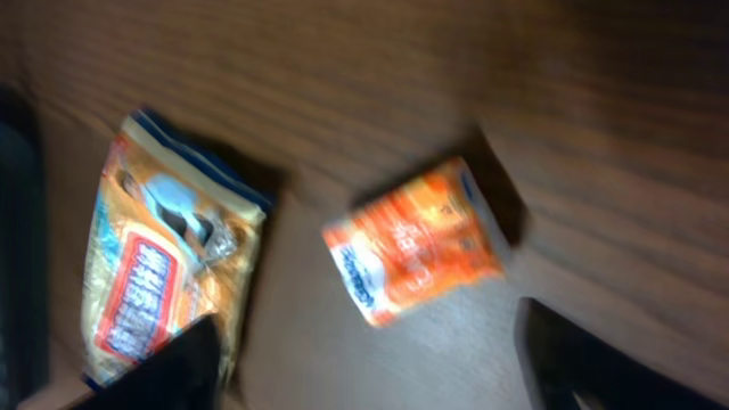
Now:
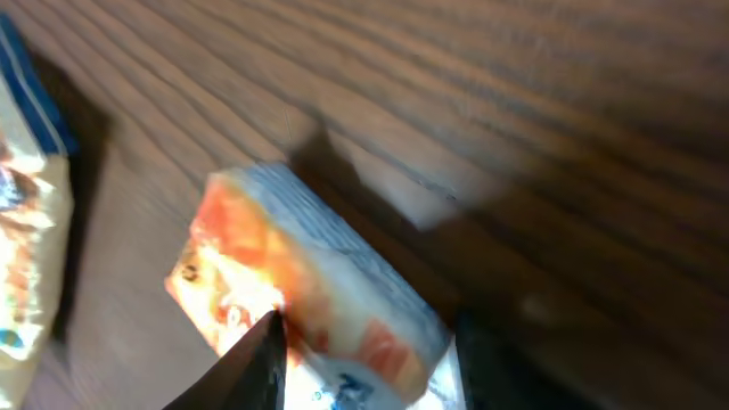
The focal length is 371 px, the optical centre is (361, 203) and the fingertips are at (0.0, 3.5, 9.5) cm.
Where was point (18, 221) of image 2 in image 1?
[227, 266]
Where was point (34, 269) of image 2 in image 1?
[232, 306]
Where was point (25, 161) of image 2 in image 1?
[246, 214]
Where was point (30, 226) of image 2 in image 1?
[234, 269]
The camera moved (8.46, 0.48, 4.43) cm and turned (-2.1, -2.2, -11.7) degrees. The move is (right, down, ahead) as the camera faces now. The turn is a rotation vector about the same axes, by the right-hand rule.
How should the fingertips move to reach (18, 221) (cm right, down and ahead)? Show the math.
Match in image 1: (227, 266)
Lens distortion: small
Without the rotation = (227, 266) rotated by (2.1, 2.2, 11.7) degrees = (235, 225)
Parallax in x = 235 − 18 = 217 px
Pixels from centre = 235 − 361 = -126 px
Depth = (focal length × move right − pixels from centre × move ahead) ÷ parallax = (371 × 8.46 − (-126) × 4.43) ÷ 217 = (3138.66 − (-558.18)) ÷ 217 = 3696.84 ÷ 217 = 17.0 cm
Right of the camera ≈ -15.9 cm
Down from the camera ≈ 0.9 cm
Offset = (right, down, depth) − fingertips = (-15.9, 0.9, 17.0) − (0.0, 3.5, 9.5) = (-15.9, -2.6, 7.5) cm
Between the fingers? no
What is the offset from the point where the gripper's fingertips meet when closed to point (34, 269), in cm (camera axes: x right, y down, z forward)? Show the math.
Match in image 1: (232, 306)
Lens distortion: small
Without the rotation = (232, 306) rotated by (2.1, 2.2, 11.7) degrees = (232, 264)
Parallax in x = 232 − 34 = 198 px
Pixels from centre = 232 − 361 = -129 px
Depth = (focal length × move right − pixels from centre × move ahead) ÷ parallax = (371 × 8.46 − (-129) × 4.43) ÷ 198 = (3138.66 − (-571.47)) ÷ 198 = 3710.13 ÷ 198 = 18.7 cm
Right of the camera ≈ -16.7 cm
Down from the camera ≈ 3.4 cm
Offset = (right, down, depth) − fingertips = (-16.7, 3.4, 18.7) − (0.0, 3.5, 9.5) = (-16.7, -0.1, 9.2) cm
Between the fingers? no
